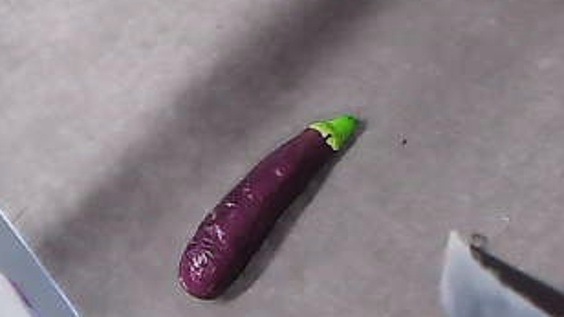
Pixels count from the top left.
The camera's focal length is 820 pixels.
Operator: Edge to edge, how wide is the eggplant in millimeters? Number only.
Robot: 38
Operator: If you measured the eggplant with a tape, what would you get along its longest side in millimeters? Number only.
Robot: 157
